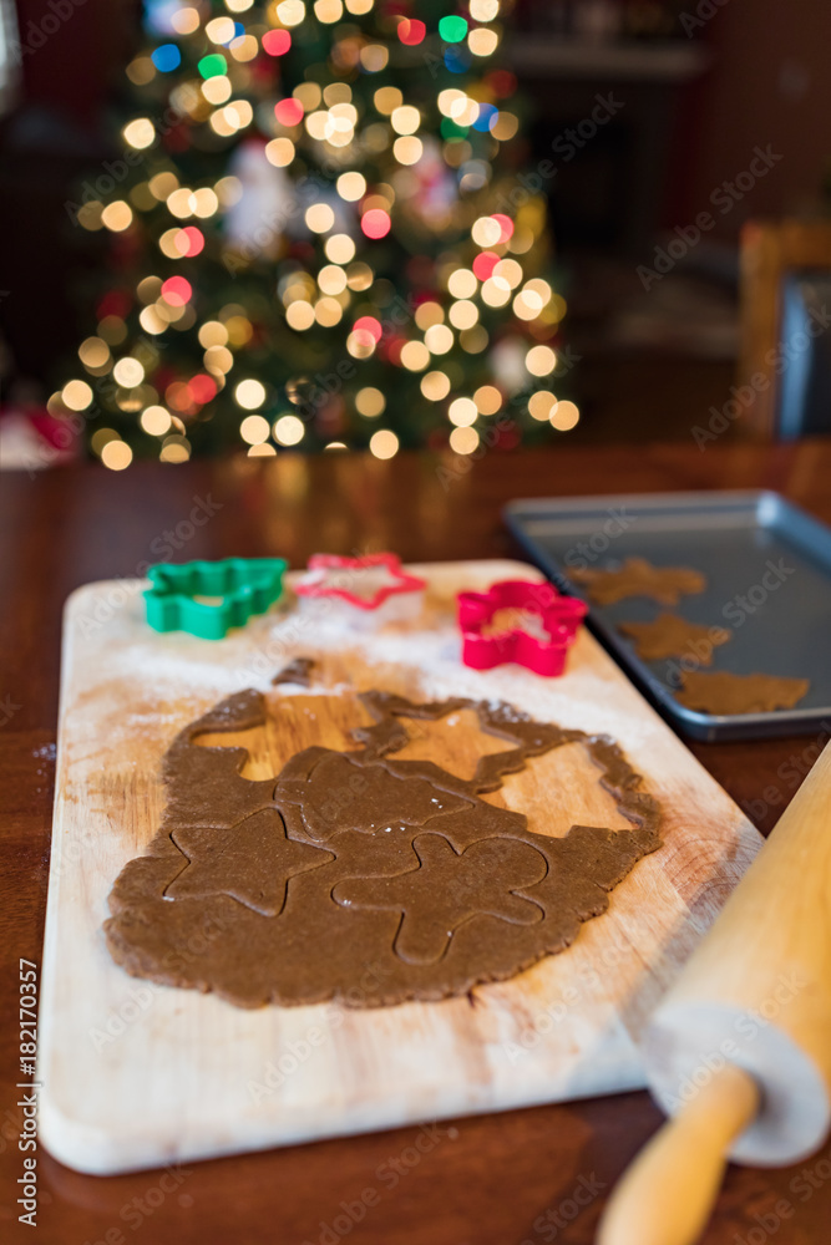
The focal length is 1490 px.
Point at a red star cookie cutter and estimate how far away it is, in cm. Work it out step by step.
Position in the image: (350, 577)
Edges: (295, 584), (425, 582)
Span in the image = √((425 − 295)² + (584 − 582)²) = 130 px
Real span ≈ 8.0 cm
Depth = focal length × real span ÷ span in the image = 1490 × 8.0 ÷ 130 = 91.7 cm
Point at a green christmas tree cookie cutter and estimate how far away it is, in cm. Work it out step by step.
Position in the image: (216, 583)
Edges: (147, 606), (282, 580)
Span in the image = √((282 − 147)² + (606 − 580)²) = 137 px
Real span ≈ 8.2 cm
Depth = focal length × real span ÷ span in the image = 1490 × 8.2 ÷ 137 = 89.2 cm
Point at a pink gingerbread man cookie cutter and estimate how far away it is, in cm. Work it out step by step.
Position in the image: (518, 638)
Edges: (460, 628), (581, 623)
Span in the image = √((581 − 460)² + (628 − 623)²) = 121 px
Real span ≈ 6.9 cm
Depth = focal length × real span ÷ span in the image = 1490 × 6.9 ÷ 121 = 85.0 cm
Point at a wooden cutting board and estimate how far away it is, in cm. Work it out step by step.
Position in the image: (348, 1055)
Edges: (49, 935), (751, 831)
Span in the image = √((751 − 49)² + (935 − 831)²) = 710 px
Real span ≈ 30.4 cm
Depth = focal length × real span ÷ span in the image = 1490 × 30.4 ÷ 710 = 63.8 cm
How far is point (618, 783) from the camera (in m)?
0.735
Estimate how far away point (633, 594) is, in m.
0.944
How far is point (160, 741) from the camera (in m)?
0.761
